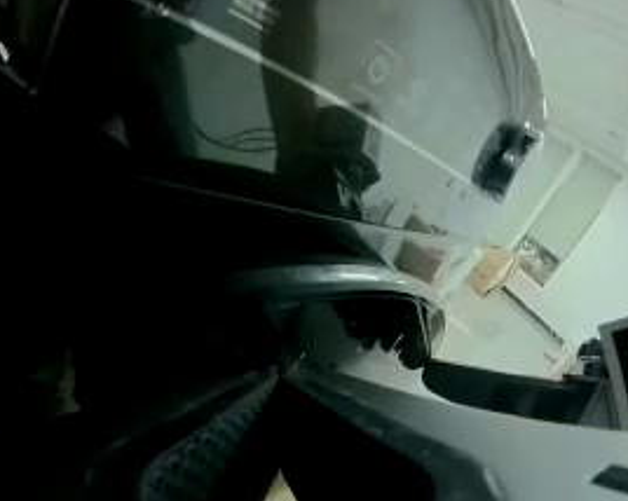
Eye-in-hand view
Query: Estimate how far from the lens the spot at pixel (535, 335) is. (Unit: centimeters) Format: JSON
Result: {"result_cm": 413}
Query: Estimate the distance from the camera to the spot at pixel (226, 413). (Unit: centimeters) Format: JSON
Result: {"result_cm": 9}
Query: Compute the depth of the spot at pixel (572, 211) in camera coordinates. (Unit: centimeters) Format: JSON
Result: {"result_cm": 458}
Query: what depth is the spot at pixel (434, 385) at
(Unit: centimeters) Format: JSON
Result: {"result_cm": 26}
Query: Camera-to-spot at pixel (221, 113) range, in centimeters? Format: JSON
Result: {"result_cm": 10}
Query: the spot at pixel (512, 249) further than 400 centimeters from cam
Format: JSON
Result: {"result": true}
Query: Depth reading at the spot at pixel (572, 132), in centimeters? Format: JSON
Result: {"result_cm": 456}
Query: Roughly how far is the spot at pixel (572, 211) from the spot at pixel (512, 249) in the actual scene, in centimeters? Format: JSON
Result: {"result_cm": 104}
